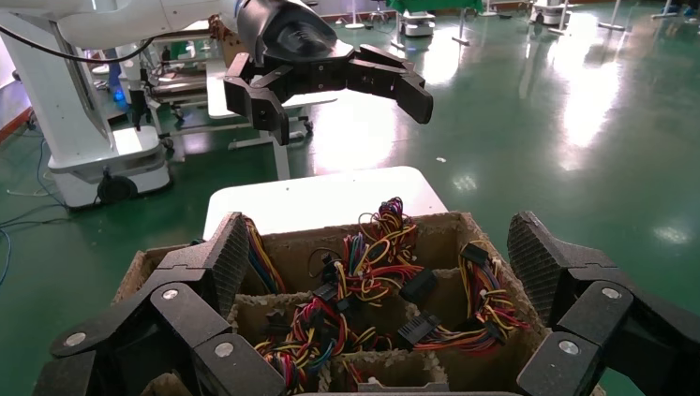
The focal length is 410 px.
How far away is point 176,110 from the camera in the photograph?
363.8cm

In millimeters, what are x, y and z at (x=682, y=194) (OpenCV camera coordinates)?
(1945, -22, 2370)

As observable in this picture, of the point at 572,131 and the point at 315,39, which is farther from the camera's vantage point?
the point at 572,131

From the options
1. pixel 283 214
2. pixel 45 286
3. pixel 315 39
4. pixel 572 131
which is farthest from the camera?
pixel 572 131

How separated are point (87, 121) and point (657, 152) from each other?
11.787 ft

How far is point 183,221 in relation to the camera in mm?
2297

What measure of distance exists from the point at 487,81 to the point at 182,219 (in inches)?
126.48

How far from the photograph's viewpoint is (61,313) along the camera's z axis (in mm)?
1764

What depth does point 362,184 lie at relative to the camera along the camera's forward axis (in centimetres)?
111.8

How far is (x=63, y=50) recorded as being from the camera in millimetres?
2003

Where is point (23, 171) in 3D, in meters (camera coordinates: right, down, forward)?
(-2.329, -0.187, 2.887)

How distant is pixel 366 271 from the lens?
398 mm

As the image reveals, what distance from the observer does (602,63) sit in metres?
4.52

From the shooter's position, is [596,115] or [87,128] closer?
[87,128]

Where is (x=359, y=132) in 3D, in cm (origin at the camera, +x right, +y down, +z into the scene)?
(7.2, -51.5, 321.7)

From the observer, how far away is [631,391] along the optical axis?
137.1 centimetres

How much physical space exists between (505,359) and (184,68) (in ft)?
11.64

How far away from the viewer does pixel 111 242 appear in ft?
7.09

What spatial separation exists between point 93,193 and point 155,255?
230.7 cm

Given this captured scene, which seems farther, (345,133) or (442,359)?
(345,133)

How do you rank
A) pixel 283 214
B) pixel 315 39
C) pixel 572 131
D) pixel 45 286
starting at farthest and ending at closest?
pixel 572 131 > pixel 45 286 > pixel 283 214 > pixel 315 39

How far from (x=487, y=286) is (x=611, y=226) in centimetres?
213.8

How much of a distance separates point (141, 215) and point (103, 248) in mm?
296
